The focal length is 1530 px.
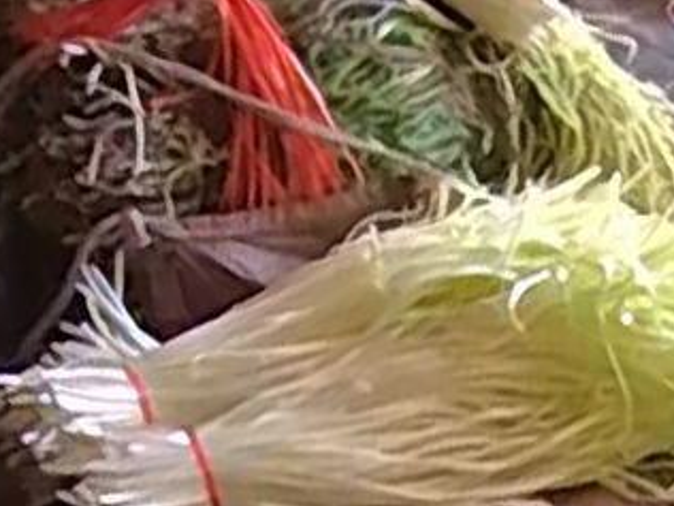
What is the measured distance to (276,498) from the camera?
43.27 inches

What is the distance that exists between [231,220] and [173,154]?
0.258ft

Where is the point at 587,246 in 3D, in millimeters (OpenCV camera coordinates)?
(196, -5, 1191)

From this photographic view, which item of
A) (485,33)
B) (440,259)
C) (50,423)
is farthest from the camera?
(485,33)

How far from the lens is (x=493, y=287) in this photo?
1.175 metres

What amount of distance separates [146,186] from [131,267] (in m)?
0.067

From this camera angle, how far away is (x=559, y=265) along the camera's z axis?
116.9 cm

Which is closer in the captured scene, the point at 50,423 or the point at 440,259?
the point at 50,423

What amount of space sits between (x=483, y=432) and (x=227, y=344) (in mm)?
205

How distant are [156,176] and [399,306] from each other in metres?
0.233

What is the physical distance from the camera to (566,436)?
1124 millimetres

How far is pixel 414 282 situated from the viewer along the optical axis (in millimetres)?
1188

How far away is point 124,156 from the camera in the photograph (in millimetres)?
1232

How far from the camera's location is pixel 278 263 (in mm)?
1313

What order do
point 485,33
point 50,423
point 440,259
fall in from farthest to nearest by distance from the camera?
point 485,33 → point 440,259 → point 50,423

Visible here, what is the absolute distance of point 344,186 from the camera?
1.326 metres

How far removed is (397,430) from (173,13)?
1.382ft

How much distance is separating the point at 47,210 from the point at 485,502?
17.15 inches

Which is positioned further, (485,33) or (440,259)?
(485,33)

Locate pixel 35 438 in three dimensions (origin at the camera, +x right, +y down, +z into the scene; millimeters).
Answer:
(-212, 130, 1087)

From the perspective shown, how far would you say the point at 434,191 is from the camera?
4.371 ft

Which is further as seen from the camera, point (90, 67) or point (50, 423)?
point (90, 67)

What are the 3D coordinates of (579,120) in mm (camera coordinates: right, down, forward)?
(233, -127, 1466)
